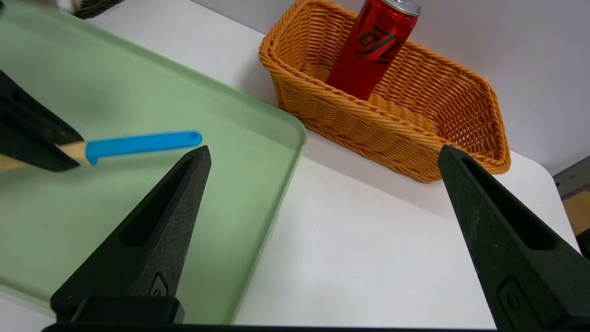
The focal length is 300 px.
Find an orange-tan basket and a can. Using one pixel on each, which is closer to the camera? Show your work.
Orange-tan basket: at (431, 109), depth ≈ 45.0 cm
Can: at (384, 26), depth ≈ 28.4 cm
Comparison: 28.4 < 45.0
Closer to the camera: can
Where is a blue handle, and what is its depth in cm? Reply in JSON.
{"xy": [158, 142], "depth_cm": 22.5}
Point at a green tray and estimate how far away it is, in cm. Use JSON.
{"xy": [113, 88], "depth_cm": 32.4}
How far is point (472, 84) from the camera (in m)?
0.42
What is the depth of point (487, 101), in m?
0.39
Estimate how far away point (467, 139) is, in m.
0.39
